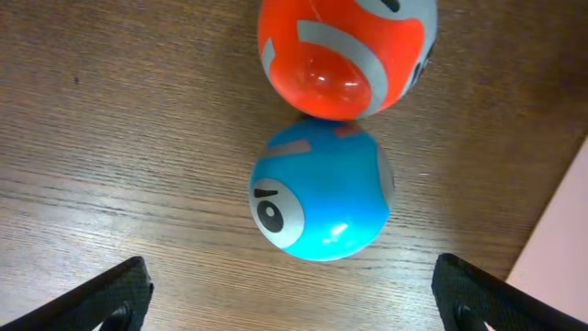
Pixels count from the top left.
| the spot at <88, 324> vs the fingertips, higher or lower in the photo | lower |
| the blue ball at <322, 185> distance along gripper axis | 1.9cm |
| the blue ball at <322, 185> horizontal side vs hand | right |
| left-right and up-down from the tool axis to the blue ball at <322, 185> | 1.0cm to the right and 2.1cm up |
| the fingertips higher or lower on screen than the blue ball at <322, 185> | lower |
